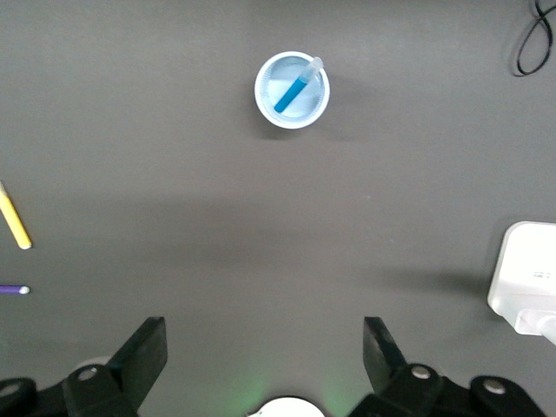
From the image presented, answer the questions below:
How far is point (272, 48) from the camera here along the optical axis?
488mm

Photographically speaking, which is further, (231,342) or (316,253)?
(231,342)

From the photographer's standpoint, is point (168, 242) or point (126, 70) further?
point (168, 242)

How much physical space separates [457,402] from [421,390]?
1.2cm

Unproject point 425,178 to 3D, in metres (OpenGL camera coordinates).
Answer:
(0.227, 0.049, -0.525)

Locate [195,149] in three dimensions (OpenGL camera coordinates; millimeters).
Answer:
(-137, 96, -539)

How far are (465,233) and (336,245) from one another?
0.210m

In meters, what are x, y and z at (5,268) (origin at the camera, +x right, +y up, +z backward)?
(-0.519, -0.110, -0.629)

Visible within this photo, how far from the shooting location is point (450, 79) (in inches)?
18.99

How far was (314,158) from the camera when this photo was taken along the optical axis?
0.529 m

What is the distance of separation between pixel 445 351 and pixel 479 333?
6.9cm

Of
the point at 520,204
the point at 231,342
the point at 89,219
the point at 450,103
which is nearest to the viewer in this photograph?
the point at 450,103

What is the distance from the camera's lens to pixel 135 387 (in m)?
0.122

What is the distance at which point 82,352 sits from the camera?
674mm

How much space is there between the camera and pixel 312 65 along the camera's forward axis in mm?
389

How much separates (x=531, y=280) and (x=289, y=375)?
457mm

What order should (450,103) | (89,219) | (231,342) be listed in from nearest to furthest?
(450,103)
(89,219)
(231,342)

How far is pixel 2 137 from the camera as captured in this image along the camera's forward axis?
0.556 metres

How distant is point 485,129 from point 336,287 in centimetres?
34.4

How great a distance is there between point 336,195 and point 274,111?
16.6 cm

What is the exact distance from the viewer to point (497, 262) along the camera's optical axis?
55.3 centimetres

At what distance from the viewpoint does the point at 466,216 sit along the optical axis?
53.8cm
